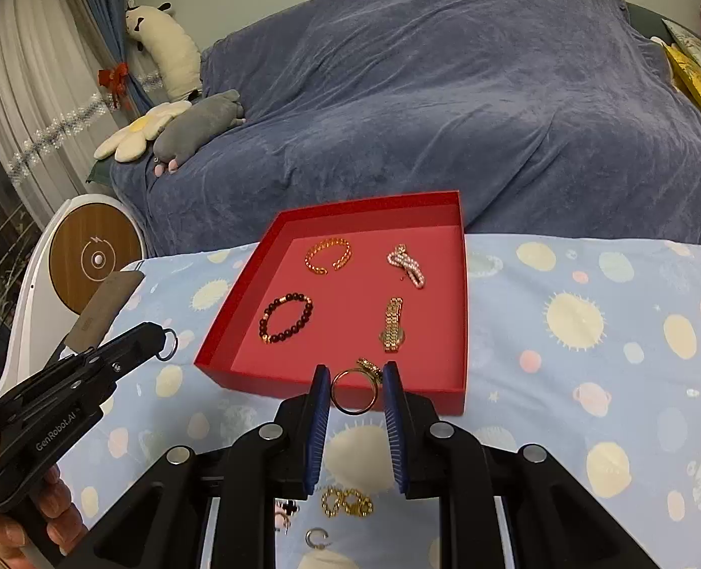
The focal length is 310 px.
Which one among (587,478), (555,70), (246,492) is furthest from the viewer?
(555,70)

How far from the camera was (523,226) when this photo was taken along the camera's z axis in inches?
26.69

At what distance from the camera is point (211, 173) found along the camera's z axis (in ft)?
2.958

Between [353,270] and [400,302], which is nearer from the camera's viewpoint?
[400,302]

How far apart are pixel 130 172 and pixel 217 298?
1068mm

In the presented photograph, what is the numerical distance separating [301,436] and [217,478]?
0.090ft

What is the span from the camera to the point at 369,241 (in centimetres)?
38.7

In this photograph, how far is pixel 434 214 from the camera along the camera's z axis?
1.181ft

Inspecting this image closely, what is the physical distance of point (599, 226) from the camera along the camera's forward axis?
1.940 ft

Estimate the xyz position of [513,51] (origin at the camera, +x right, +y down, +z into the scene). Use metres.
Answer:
(0.547, -0.802, 0.718)

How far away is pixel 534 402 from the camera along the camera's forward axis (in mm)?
201

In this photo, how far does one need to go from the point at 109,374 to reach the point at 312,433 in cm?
11.3

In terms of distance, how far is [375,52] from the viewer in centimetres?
86.7

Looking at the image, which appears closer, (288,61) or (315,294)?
(315,294)

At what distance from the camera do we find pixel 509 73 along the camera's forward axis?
0.736m

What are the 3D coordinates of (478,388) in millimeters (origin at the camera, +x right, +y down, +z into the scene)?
(104, 84, 225)

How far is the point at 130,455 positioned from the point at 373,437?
287 mm

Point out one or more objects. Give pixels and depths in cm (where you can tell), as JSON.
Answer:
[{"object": "gold watch", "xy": [392, 324], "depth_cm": 28.4}, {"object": "dark bead bracelet", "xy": [285, 317]}, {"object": "blue blanket", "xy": [455, 106], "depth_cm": 67.6}, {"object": "gold ring", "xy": [355, 391]}, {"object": "brown flat case", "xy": [103, 307], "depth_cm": 46.1}, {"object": "red tray", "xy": [234, 317], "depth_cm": 32.2}]
